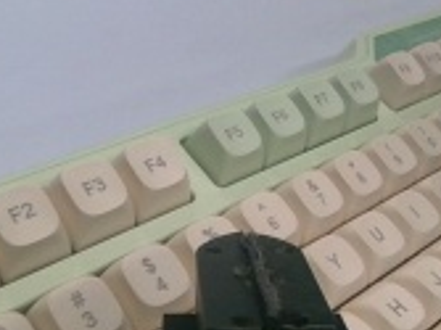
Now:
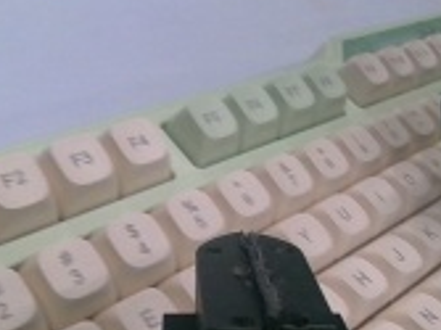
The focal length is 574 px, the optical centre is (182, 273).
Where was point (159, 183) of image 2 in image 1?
[177, 207]
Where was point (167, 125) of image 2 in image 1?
[186, 140]
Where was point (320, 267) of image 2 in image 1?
[351, 295]
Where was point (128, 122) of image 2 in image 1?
[144, 141]
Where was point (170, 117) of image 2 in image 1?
[189, 132]
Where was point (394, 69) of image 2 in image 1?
[431, 68]
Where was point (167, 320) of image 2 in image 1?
on the gripper
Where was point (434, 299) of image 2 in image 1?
out of view
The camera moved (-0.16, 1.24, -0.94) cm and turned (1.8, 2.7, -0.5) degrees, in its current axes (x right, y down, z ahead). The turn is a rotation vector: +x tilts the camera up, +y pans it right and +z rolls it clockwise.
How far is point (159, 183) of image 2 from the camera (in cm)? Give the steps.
Same point in image 1: (177, 207)
Lens distortion: small
Without the rotation = (177, 207) rotated by (-1.8, -2.7, 0.5) degrees = (150, 225)
Parallax in y = 225 − 183 = 42 px
Pixels from centre = 225 − 273 = -48 px
Depth = (focal length × move down − pixels from centre × move ahead) ÷ parallax = (574 × 1.24 − (-48) × (-0.94)) ÷ 42 = (711.76 − 45.12) ÷ 42 = 666.64 ÷ 42 = 15.9 cm
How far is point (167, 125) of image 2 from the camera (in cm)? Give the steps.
Same point in image 1: (186, 140)
Lens distortion: small
Without the rotation = (186, 140) rotated by (-1.8, -2.7, 0.5) degrees = (160, 159)
Parallax in y = 159 − 125 = 34 px
Pixels from centre = 159 − 273 = -114 px
Depth = (focal length × move down − pixels from centre × move ahead) ÷ parallax = (574 × 1.24 − (-114) × (-0.94)) ÷ 34 = (711.76 − 107.16) ÷ 34 = 604.6 ÷ 34 = 17.8 cm
